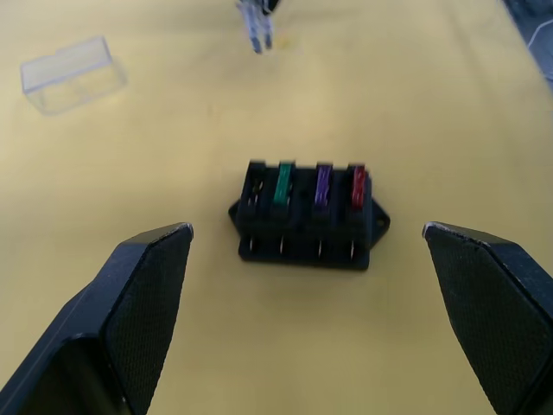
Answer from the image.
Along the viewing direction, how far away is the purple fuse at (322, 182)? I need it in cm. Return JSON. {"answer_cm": 15.6}
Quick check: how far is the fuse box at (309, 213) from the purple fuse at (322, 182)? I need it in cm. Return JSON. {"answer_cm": 1.6}
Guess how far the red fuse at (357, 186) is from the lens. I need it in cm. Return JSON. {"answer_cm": 15.2}
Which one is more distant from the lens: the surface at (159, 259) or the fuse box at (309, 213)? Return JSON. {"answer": "fuse box at (309, 213)"}
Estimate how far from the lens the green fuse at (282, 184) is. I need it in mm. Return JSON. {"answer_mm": 158}
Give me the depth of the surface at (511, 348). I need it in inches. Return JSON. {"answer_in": 2.5}
